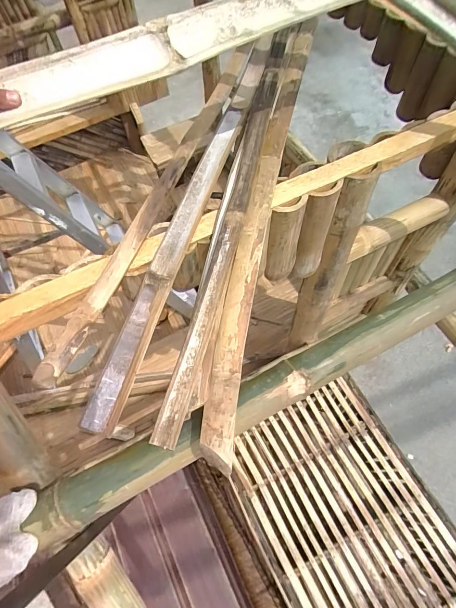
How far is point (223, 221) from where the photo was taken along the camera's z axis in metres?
0.57

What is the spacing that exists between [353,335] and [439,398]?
243.1 cm

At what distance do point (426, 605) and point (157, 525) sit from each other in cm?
127.6

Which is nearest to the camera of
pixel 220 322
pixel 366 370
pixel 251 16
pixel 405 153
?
pixel 220 322

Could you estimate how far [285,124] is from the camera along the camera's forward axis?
0.72m

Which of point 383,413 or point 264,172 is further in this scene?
point 383,413

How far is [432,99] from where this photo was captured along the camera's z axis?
91.8cm

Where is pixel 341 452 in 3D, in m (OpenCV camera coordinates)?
(0.425, 0.554, 1.321)

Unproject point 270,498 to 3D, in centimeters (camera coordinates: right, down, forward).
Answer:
(15.6, 71.1, 129.2)

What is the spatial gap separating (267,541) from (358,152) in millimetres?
1265

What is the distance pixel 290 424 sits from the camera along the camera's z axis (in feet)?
4.56

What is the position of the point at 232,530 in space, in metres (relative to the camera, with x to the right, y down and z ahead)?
(0.024, 1.187, 1.851)

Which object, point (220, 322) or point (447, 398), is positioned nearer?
point (220, 322)

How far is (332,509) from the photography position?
1259 mm

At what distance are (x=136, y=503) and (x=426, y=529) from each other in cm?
140.2

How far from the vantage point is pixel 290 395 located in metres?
0.51

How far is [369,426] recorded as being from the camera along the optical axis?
4.495ft

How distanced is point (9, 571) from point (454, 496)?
99.37 inches

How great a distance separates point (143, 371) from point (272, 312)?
0.77 meters

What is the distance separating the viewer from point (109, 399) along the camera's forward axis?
46.0 centimetres

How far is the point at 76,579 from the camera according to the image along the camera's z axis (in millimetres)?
520

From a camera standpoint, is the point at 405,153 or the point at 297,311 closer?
the point at 405,153

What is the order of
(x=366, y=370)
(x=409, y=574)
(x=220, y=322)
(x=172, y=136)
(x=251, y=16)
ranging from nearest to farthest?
(x=220, y=322) → (x=251, y=16) → (x=409, y=574) → (x=172, y=136) → (x=366, y=370)
